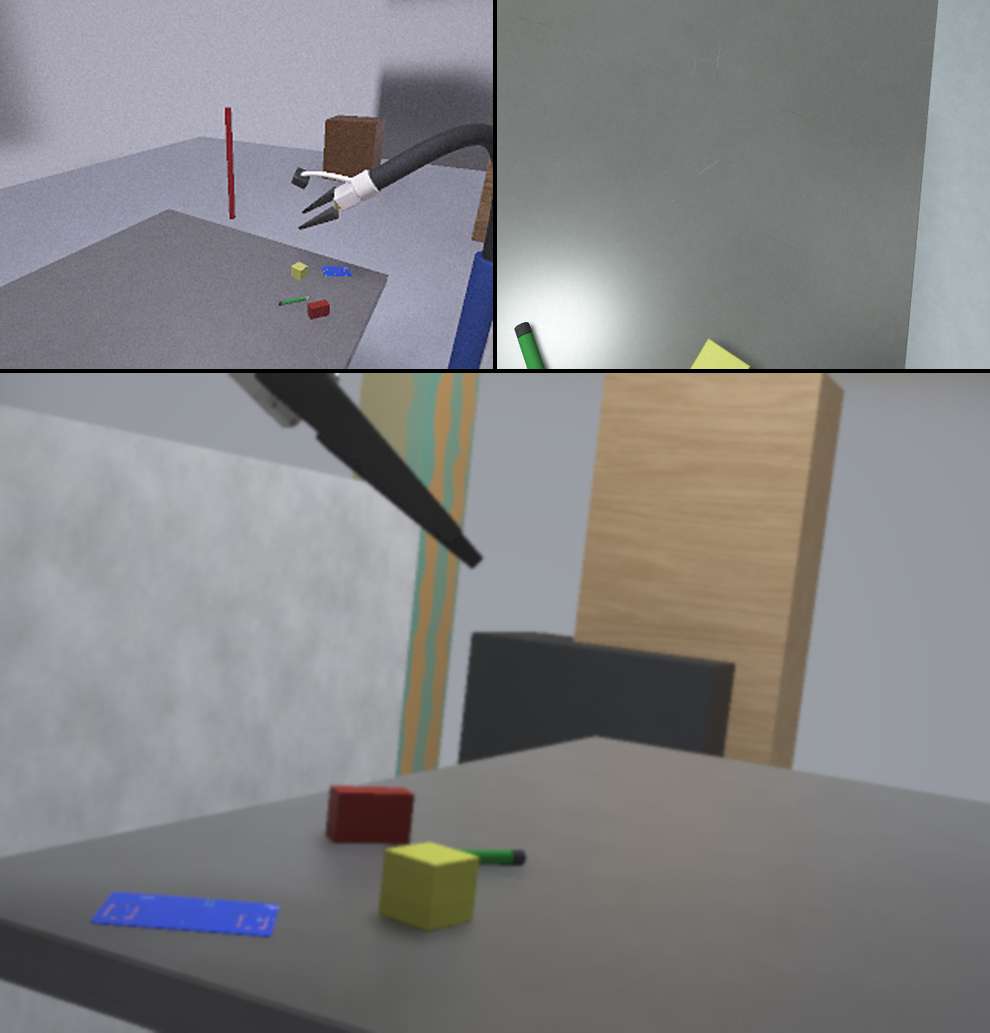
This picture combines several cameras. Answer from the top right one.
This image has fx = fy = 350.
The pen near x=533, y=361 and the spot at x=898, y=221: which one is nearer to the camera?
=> the pen near x=533, y=361
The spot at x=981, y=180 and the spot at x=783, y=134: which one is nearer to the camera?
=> the spot at x=783, y=134
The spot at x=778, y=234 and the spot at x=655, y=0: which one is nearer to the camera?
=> the spot at x=778, y=234
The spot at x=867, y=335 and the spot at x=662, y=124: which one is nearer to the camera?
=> the spot at x=867, y=335
